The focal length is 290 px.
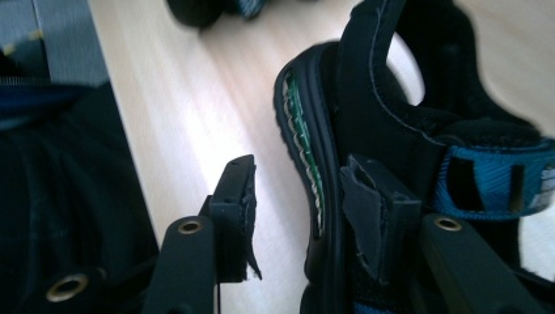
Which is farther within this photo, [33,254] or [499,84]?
[33,254]

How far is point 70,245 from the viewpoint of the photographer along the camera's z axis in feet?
0.667

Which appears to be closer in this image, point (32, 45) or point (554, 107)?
point (554, 107)

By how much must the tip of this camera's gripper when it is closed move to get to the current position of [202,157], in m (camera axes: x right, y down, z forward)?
(-0.059, -0.006, 0.079)

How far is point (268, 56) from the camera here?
20.4 centimetres

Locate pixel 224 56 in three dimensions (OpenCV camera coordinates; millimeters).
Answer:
(-39, -74, 211)

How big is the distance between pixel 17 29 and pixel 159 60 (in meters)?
2.018

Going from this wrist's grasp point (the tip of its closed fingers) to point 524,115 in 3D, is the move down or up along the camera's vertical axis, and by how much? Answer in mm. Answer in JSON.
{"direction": "up", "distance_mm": 30}

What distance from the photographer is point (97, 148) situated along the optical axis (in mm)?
237

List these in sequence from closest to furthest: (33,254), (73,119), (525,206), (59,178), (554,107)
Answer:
(525,206), (554,107), (33,254), (59,178), (73,119)

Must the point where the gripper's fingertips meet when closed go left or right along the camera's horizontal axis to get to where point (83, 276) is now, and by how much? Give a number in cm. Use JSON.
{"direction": "left", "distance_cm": 4.7}

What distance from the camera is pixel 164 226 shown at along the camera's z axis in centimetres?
18.3

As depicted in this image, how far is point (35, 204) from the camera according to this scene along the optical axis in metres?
0.208

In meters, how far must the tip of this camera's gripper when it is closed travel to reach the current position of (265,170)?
0.070

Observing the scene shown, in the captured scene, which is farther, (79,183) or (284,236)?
(79,183)

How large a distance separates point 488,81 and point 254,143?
14.7 cm

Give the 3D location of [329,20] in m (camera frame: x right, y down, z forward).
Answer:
(0.037, -0.098, 0.203)

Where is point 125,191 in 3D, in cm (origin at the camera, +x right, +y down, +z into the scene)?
(-12.0, 2.8, 22.4)

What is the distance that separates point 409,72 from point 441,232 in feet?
0.479

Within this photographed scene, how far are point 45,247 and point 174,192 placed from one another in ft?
0.340

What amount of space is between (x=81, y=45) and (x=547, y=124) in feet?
5.720

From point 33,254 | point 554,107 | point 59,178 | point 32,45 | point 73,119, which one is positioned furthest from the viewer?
point 32,45

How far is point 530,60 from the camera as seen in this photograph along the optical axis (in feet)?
0.551

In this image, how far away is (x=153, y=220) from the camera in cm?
18.5

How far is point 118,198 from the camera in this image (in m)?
0.221

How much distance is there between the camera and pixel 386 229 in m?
0.070

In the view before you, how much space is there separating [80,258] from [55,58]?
1644 mm
